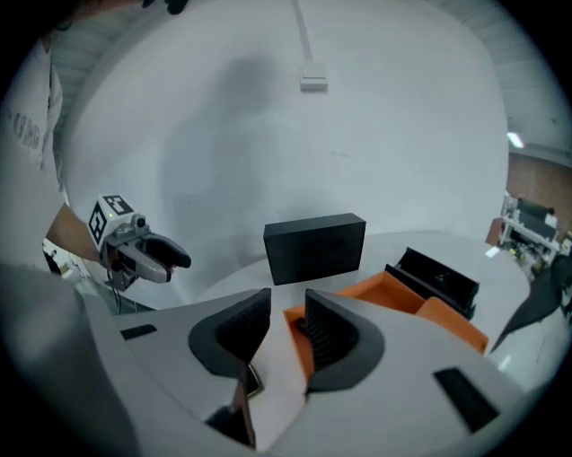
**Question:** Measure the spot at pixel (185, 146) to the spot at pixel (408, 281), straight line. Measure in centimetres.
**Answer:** The direct distance between the spot at pixel (185, 146) and the spot at pixel (408, 281) works out to 80.7 centimetres.

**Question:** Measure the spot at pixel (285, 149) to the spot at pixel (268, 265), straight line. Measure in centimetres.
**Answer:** The direct distance between the spot at pixel (285, 149) and the spot at pixel (268, 265) works out to 38.4 centimetres.

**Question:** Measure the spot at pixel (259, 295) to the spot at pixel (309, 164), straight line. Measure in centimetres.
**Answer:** The direct distance between the spot at pixel (259, 295) and the spot at pixel (309, 164) works out to 42.9 centimetres.

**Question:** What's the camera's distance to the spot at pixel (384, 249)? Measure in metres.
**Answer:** The camera sees the spot at pixel (384, 249) at a depth of 0.413 metres.

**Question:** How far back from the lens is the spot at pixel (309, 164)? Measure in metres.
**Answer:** Measured from the camera, the spot at pixel (309, 164) is 0.420 metres away.

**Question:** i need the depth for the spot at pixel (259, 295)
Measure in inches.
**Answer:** The camera sees the spot at pixel (259, 295) at a depth of 3.7 inches.

